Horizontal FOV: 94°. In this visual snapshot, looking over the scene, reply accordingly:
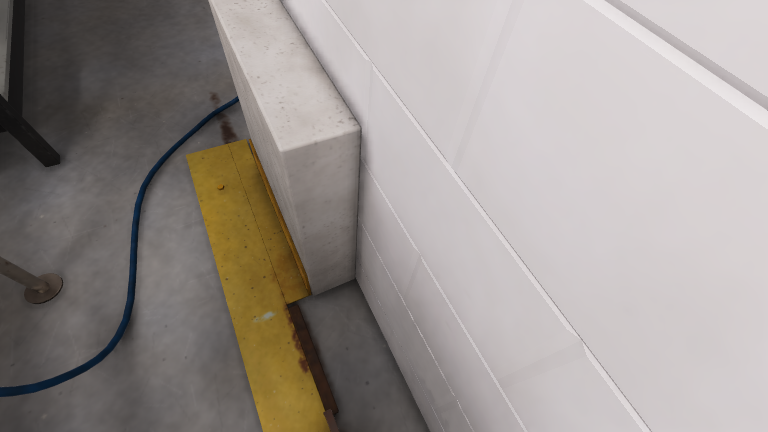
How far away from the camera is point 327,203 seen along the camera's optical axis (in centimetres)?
70.9

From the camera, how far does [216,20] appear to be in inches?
31.47

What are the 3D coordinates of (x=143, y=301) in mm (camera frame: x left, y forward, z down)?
(679, 1009, 241)

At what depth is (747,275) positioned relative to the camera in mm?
171

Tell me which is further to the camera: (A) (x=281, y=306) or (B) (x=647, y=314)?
(A) (x=281, y=306)

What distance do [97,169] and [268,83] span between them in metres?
1.008

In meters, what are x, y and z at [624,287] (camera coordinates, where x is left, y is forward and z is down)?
(-0.159, 0.236, 0.047)

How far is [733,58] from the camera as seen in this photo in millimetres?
150

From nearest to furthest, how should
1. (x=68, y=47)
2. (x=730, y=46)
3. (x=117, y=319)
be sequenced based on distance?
(x=730, y=46) < (x=117, y=319) < (x=68, y=47)

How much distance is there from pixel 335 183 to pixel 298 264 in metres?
0.426

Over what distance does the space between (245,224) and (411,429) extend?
2.537 feet

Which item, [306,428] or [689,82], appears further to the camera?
[306,428]

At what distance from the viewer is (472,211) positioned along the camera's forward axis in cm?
37.2

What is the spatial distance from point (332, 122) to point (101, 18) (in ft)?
6.184

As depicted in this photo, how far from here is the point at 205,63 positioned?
1602mm

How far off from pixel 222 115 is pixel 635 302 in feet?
4.991

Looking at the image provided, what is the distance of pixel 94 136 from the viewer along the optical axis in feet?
4.330

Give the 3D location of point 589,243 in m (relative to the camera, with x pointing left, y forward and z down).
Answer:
(-0.143, 0.249, 0.019)

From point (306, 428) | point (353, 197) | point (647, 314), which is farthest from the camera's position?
point (306, 428)

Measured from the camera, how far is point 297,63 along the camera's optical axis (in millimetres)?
661

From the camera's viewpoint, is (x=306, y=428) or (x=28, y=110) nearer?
(x=306, y=428)

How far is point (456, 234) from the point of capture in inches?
16.55

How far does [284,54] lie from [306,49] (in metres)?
0.044
